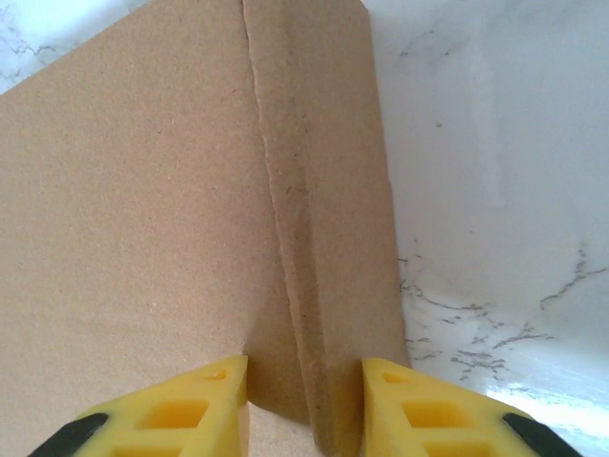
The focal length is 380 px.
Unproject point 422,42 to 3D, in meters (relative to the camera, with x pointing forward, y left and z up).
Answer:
(0.100, -0.032, 0.051)

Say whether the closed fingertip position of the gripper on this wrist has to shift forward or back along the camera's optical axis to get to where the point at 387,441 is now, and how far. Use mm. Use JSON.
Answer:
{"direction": "back", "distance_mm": 32}

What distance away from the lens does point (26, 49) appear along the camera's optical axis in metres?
0.27

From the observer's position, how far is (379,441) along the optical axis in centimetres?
6.8

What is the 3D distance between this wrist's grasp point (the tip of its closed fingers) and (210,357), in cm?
2.7

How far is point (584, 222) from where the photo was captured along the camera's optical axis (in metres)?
0.09

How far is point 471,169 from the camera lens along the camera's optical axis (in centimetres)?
9.9

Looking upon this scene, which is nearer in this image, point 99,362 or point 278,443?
point 278,443

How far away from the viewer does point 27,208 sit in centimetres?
15.0

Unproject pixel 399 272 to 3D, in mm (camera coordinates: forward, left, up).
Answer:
(118, -30, -13)

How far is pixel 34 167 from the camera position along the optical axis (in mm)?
142

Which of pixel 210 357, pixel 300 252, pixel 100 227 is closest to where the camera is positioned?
pixel 300 252

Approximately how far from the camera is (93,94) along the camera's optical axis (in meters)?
0.11

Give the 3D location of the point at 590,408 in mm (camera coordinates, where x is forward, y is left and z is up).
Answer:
(93, -71, -44)

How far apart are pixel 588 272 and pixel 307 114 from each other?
0.07 m

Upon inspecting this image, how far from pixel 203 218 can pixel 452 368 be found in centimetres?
8.6

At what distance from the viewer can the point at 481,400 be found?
0.07 metres

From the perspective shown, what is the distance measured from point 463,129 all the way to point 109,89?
0.10m

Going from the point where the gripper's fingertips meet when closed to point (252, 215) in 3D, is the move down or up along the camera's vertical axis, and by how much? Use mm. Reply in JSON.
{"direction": "up", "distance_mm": 40}

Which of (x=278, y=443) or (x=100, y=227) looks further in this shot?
(x=100, y=227)

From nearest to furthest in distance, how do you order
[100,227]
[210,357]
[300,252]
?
[300,252]
[210,357]
[100,227]

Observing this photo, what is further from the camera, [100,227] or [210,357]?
[100,227]

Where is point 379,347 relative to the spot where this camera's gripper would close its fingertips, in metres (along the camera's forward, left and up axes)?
(0.008, -0.020, 0.005)

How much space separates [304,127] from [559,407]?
0.317 feet

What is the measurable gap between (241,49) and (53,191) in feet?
0.33

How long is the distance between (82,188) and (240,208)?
0.07m

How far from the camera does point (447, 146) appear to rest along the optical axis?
101 millimetres
